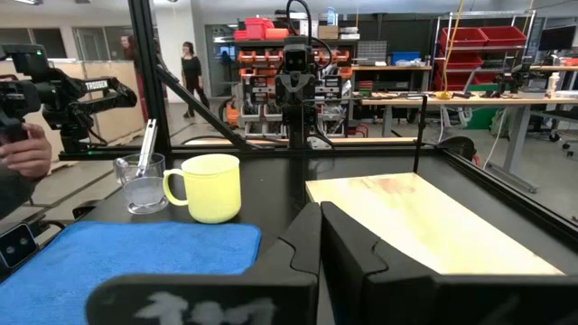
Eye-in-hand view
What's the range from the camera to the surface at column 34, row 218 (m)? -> ~1.89 m
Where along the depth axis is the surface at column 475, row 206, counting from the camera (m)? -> ~0.49 m
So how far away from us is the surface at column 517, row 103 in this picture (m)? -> ~2.23 m
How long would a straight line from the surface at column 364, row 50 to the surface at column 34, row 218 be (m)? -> ~3.79 m
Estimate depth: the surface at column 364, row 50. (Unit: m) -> ~3.82 m
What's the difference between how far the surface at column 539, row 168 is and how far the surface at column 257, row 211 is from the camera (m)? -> ~2.54 m
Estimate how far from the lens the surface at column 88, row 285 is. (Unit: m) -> ~0.33 m
